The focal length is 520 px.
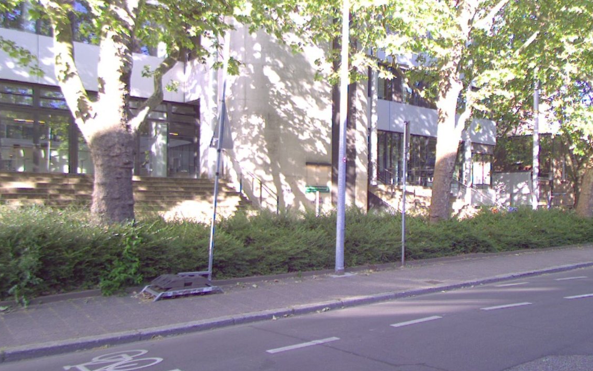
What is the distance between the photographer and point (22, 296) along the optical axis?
7.26 m

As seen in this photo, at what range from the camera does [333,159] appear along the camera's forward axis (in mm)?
21194

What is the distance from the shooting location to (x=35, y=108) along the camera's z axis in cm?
1945

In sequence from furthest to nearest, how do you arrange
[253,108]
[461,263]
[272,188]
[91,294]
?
[253,108] > [272,188] > [461,263] > [91,294]

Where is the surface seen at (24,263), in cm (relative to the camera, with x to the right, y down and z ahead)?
(-363, 100, 715)

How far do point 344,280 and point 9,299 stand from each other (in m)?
5.42

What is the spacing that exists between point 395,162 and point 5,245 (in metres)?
27.3

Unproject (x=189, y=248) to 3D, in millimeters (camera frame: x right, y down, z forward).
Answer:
(-1833, 1056, 9063)

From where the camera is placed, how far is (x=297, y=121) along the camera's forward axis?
20.1 meters

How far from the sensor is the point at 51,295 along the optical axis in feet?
24.5

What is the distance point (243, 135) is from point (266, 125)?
912mm

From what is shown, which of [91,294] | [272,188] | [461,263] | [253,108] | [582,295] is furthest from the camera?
[253,108]

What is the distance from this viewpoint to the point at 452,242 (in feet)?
42.6

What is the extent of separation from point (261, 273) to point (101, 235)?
2958 mm

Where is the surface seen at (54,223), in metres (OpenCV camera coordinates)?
(-3.56, 0.55, 7.86)

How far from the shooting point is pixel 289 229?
11353mm

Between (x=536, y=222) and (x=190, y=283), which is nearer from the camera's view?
(x=190, y=283)

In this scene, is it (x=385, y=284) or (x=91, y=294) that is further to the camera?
(x=385, y=284)

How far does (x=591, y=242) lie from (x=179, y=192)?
1429cm

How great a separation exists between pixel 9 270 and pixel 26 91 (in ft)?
47.4

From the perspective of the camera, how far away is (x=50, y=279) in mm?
7647

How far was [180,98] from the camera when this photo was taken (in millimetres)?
22483

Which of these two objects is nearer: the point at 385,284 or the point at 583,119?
the point at 385,284
